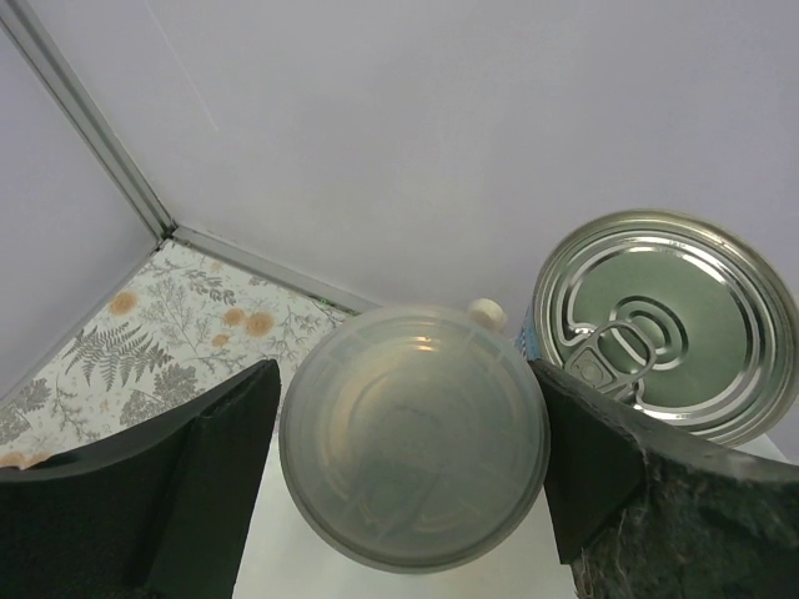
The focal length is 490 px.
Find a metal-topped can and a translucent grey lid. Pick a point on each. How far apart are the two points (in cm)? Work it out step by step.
Metal-topped can: pixel (658, 308), depth ≈ 16.7 cm
Translucent grey lid: pixel (415, 427), depth ≈ 11.2 cm
Offset in the image plane ≈ 8.9 cm
Depth offset = 16.7 − 11.2 = 5.5 cm
Straight-line distance = √(offset in the image plane² + depth offset²) = √(8.9² + 5.5²) = 10.5 cm
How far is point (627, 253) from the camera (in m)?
0.18
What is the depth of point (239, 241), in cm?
74.2
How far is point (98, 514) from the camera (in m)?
0.06
